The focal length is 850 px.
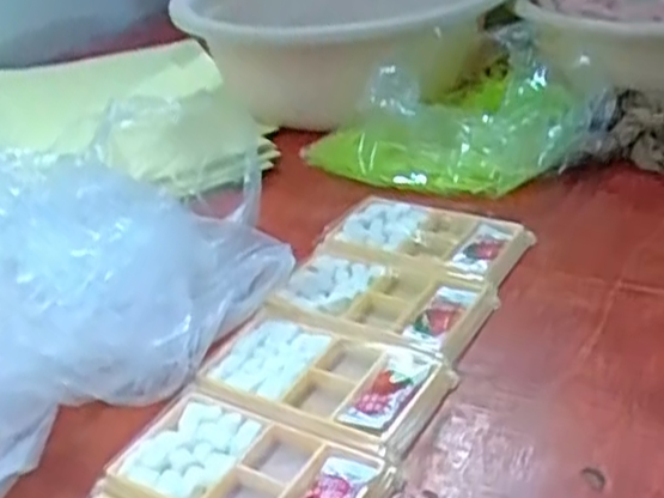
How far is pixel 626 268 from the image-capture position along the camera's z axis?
543 mm

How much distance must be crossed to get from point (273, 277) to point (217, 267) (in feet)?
0.11

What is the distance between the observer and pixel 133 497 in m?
0.41

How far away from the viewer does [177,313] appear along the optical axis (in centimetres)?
49.7

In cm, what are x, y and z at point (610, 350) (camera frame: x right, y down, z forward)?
(16.0, 5.8, 48.3)

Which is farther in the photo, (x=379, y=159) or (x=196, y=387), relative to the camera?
(x=379, y=159)

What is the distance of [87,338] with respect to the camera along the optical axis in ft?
1.54

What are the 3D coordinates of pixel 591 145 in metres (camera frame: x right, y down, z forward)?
(0.206, -0.082, 0.666)

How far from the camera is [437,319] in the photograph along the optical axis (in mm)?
516

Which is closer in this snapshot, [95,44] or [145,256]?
[145,256]

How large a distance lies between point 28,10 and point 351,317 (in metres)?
1.12

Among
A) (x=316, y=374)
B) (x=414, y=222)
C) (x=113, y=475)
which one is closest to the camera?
(x=113, y=475)

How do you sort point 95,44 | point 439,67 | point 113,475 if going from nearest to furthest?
point 113,475
point 439,67
point 95,44

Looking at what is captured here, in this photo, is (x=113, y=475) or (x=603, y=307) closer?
(x=113, y=475)

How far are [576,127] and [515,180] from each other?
0.07 meters

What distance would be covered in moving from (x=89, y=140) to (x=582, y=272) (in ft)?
1.18

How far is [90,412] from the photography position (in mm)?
489

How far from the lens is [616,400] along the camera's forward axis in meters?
0.45

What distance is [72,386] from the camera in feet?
1.58

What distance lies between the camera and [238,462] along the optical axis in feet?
1.41

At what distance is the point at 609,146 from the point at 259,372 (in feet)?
1.13

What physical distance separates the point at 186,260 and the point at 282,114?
0.31 m

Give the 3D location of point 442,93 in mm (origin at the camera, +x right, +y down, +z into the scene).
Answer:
(95, -133, 727)
